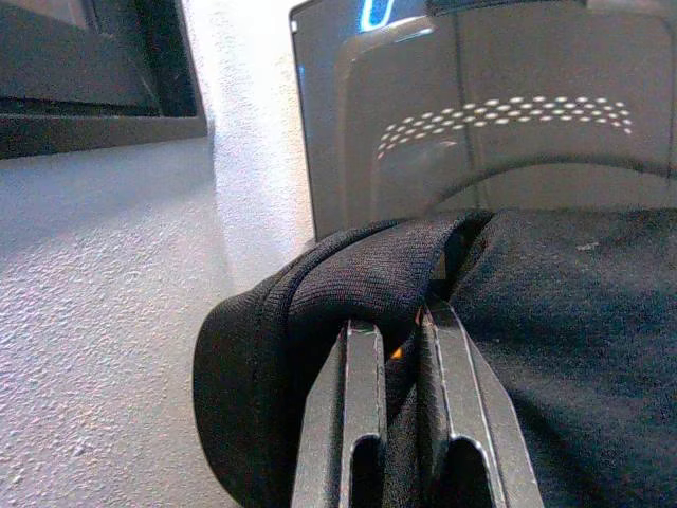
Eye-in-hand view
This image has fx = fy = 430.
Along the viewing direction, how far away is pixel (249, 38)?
It's 55.0 cm away.

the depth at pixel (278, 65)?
I'd estimate 56.3 cm.

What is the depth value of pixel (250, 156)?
That's 60.6 cm.

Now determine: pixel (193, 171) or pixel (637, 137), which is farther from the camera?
It's pixel (193, 171).

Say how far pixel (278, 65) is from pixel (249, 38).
Around 4.8 cm.

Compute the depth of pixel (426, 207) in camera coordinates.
47.3 cm.

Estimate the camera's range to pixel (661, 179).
Roughly 44.9 cm.

